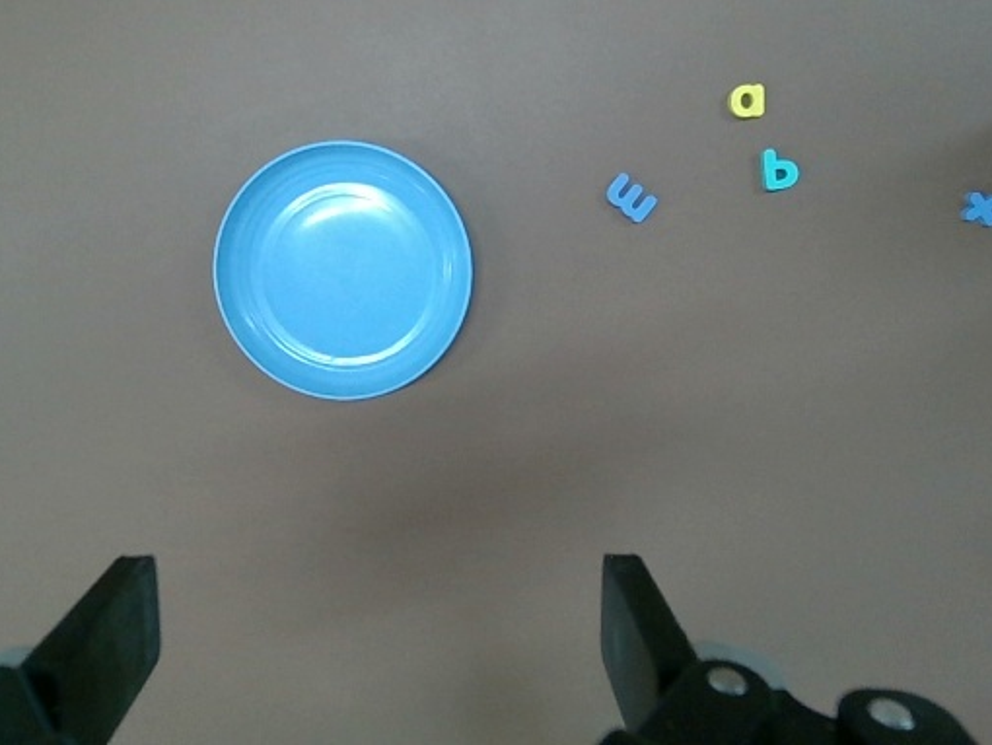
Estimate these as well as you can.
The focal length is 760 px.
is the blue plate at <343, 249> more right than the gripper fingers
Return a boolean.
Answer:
false
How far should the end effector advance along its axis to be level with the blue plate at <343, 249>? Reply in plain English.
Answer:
The approach-axis offset between the TCP and the blue plate at <343, 249> is 432 mm.
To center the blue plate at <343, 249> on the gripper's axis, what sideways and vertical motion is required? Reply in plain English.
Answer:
Aligning the claw with the blue plate at <343, 249> in gripper coordinates takes 58 mm left and 53 mm up.
